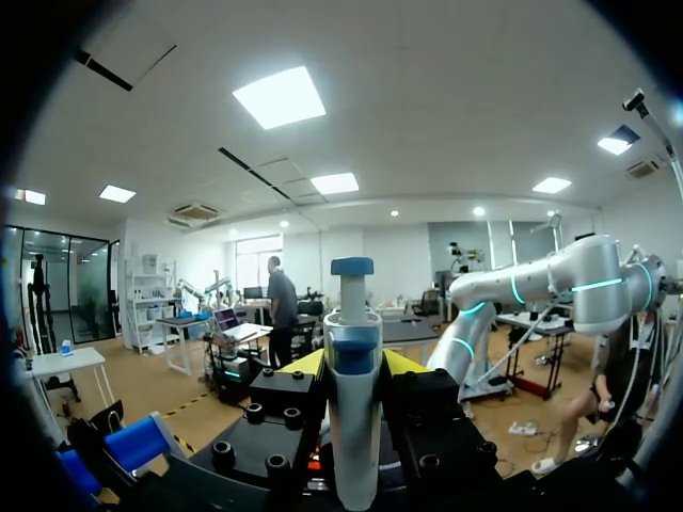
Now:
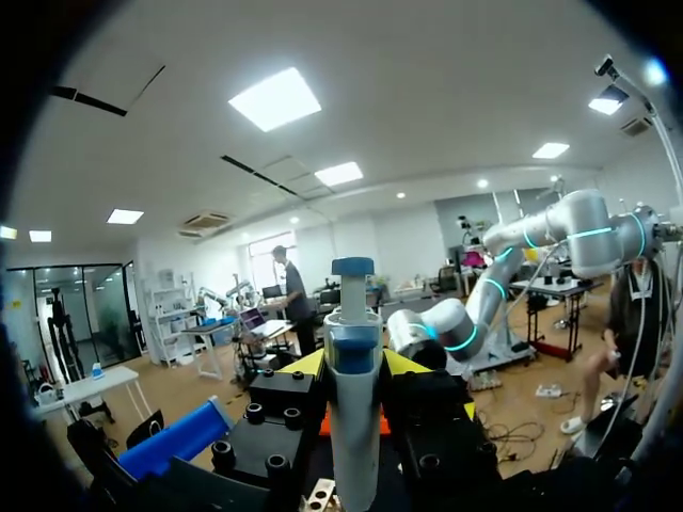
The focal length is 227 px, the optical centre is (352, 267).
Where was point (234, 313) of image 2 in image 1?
[209, 310]
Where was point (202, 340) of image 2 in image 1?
[177, 332]
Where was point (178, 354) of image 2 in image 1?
[151, 342]
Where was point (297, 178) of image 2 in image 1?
[292, 182]
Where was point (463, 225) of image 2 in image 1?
[454, 252]
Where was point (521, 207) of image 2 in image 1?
[513, 238]
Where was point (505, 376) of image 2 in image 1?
[479, 408]
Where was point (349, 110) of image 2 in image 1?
[354, 119]
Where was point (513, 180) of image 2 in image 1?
[510, 211]
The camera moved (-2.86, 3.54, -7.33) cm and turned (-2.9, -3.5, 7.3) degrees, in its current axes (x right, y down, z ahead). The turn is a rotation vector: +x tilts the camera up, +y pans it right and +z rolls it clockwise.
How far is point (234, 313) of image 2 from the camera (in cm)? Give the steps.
In image 1: (209, 310)
Lens distortion: too large to triangulate
Depth ≈ 261.7 cm
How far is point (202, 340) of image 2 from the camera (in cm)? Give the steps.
In image 1: (177, 332)
Lens distortion: too large to triangulate
Depth ≈ 413.9 cm
